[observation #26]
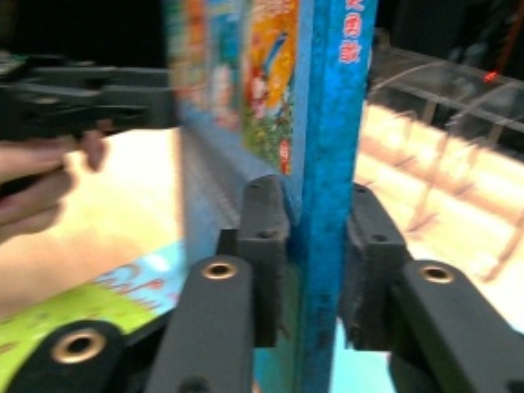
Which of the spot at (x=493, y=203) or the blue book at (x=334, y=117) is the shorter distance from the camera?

the blue book at (x=334, y=117)

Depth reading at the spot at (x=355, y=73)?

7.3 cm

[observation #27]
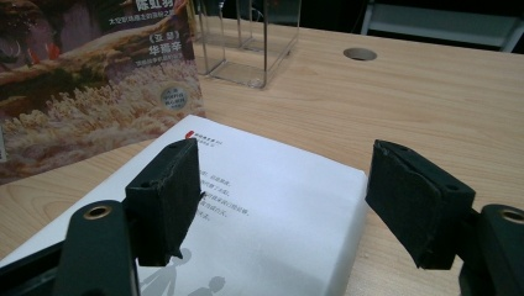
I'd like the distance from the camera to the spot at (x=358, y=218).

15.0 cm

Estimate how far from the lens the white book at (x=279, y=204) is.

15.4 cm

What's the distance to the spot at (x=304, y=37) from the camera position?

45.9 cm

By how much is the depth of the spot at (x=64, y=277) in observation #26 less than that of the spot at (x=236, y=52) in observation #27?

7.3 cm

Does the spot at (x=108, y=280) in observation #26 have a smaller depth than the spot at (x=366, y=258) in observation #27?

no

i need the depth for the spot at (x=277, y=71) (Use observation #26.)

9.5 cm

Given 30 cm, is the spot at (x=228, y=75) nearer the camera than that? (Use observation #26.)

yes

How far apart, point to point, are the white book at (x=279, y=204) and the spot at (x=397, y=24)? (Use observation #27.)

182.1 cm

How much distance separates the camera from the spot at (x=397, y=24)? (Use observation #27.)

159.4 cm

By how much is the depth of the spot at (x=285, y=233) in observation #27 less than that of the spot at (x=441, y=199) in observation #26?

29.5 cm

